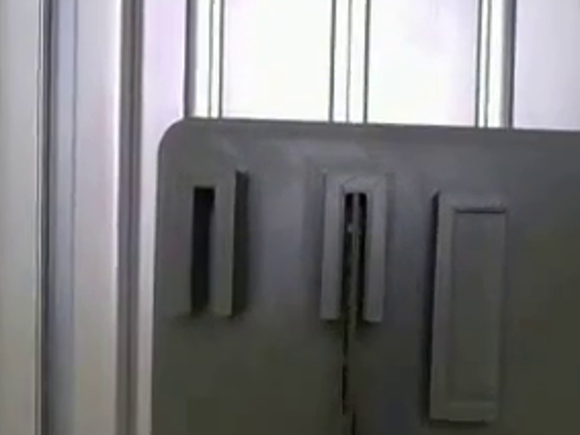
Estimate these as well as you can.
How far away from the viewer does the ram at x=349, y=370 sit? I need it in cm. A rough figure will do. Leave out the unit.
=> 21
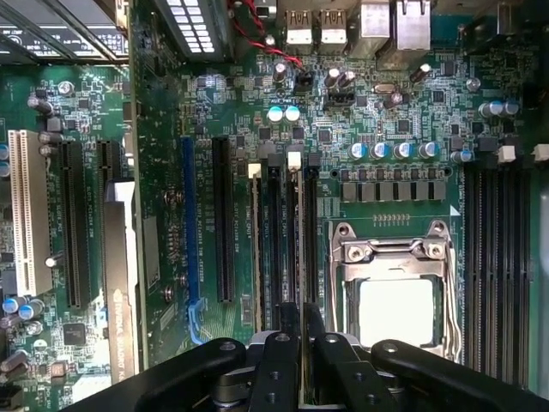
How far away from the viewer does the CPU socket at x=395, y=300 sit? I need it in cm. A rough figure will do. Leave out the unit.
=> 19
